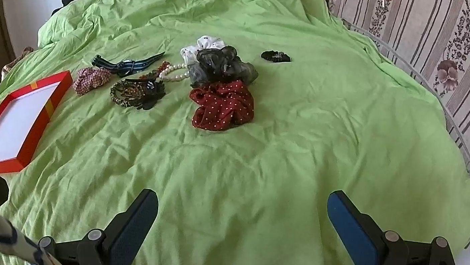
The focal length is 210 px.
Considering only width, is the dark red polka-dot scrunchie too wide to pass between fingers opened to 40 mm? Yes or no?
Yes.
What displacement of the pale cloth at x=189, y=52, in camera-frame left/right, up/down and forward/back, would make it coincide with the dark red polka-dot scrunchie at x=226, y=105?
Right 79 mm, then down 115 mm, then back 113 mm.
